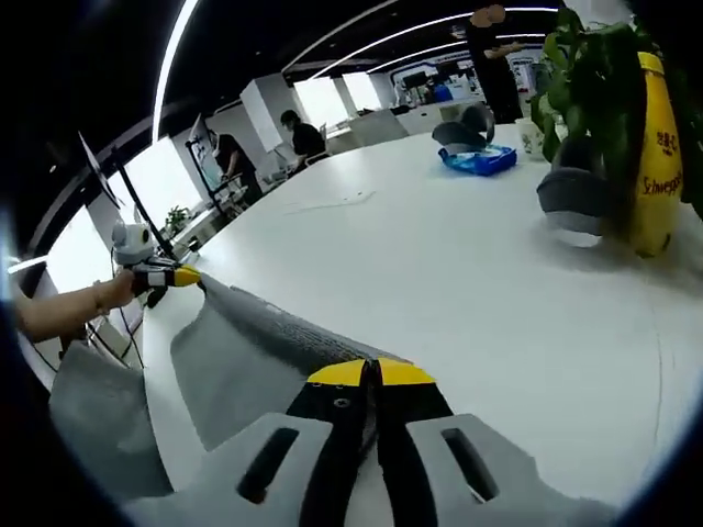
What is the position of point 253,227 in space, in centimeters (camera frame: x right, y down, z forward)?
(-34.2, -8.6, 65.6)

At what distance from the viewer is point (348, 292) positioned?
0.851ft

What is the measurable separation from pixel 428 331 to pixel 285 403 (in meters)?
0.138

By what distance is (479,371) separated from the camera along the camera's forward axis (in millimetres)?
135

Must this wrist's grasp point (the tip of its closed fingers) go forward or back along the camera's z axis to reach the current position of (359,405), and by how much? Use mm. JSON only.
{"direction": "back", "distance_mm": 60}

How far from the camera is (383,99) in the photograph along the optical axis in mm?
5687

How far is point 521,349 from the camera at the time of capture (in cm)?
13.2

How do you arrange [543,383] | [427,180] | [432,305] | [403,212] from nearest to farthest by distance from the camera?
1. [543,383]
2. [432,305]
3. [403,212]
4. [427,180]

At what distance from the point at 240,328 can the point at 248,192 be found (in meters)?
2.543

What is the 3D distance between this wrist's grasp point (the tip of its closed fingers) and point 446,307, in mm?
90

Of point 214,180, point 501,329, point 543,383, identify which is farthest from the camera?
point 214,180

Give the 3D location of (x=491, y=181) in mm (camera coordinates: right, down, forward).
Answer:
(219, -128, 343)

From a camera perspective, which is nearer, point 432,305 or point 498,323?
point 498,323

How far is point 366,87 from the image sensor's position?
550.0 centimetres

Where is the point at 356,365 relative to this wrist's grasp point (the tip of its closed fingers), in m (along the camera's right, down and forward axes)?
(-0.015, -0.006, -0.032)

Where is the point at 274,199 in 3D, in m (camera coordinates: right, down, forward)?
(-0.367, -0.231, 0.880)

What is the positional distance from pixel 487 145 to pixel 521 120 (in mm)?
106

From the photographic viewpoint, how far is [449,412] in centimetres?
6.2

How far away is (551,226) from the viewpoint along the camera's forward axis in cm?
20.7

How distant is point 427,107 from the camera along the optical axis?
2.370m

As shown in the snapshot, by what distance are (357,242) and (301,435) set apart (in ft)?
0.984

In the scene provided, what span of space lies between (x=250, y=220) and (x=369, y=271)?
65.2cm

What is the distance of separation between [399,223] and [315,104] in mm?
5939

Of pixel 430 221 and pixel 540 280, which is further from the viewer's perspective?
pixel 430 221

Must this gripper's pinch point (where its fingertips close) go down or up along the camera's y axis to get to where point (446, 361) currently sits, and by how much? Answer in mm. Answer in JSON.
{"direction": "down", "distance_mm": 24}

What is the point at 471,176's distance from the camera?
15.17 inches

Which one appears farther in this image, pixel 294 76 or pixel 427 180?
pixel 294 76
